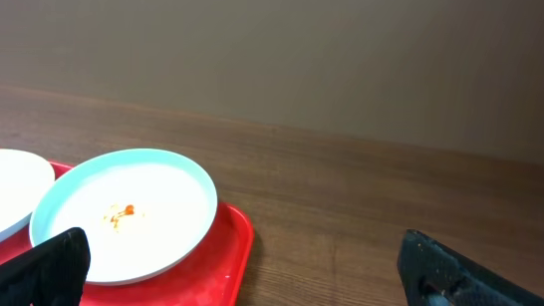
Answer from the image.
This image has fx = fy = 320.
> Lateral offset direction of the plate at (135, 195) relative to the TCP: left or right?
left
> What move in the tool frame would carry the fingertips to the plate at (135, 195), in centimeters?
12.7 centimeters to the left, 15.7 centimeters down, 23.1 centimeters forward
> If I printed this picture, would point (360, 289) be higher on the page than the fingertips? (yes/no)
no
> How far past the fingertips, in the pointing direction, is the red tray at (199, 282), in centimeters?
13.6 centimeters
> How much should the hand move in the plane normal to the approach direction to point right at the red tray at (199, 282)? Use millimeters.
42 millimeters to the left, 182 millimeters down
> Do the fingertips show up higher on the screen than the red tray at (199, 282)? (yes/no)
yes
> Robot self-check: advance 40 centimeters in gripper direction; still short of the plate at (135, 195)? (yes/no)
no
